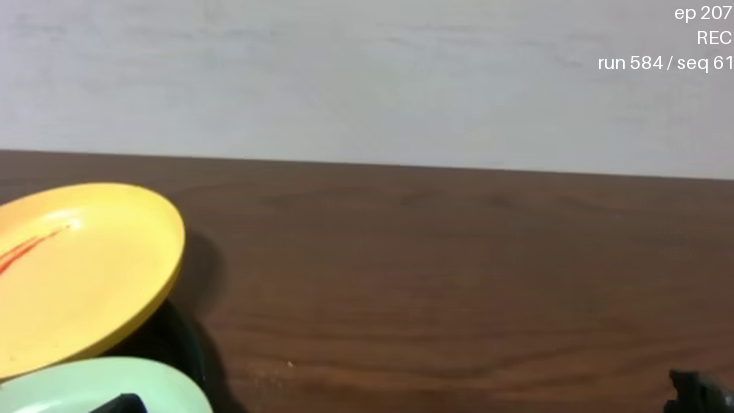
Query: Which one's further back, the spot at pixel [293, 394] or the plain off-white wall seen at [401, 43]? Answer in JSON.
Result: {"result": "plain off-white wall seen at [401, 43]"}
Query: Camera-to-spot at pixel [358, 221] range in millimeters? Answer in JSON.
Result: {"result_mm": 490}
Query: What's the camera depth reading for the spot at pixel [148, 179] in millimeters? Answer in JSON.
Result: {"result_mm": 568}
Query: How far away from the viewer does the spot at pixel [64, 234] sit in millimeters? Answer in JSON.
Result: {"result_mm": 408}
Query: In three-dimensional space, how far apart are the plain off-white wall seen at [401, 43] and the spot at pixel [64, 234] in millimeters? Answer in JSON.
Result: {"result_mm": 346}
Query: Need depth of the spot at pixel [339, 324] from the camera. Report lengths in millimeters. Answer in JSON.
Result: {"result_mm": 367}
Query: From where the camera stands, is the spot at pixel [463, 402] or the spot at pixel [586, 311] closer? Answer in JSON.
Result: {"result": "spot at pixel [463, 402]"}
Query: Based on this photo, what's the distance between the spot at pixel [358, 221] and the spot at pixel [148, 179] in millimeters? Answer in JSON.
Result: {"result_mm": 238}
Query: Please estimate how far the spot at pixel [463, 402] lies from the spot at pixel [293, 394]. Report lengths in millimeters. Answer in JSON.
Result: {"result_mm": 101}
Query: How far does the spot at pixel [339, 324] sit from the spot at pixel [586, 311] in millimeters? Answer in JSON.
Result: {"result_mm": 181}
